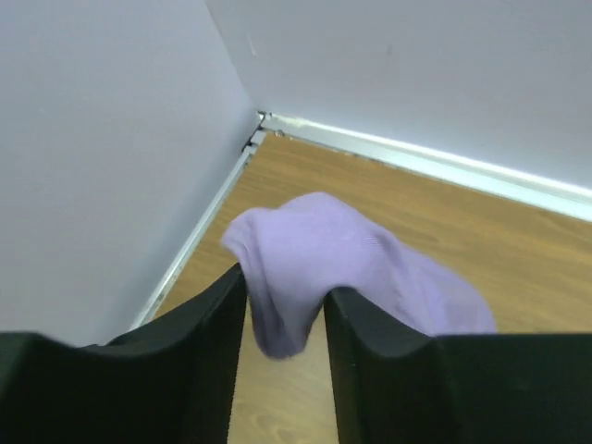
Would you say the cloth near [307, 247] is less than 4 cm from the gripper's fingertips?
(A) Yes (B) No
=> (A) Yes
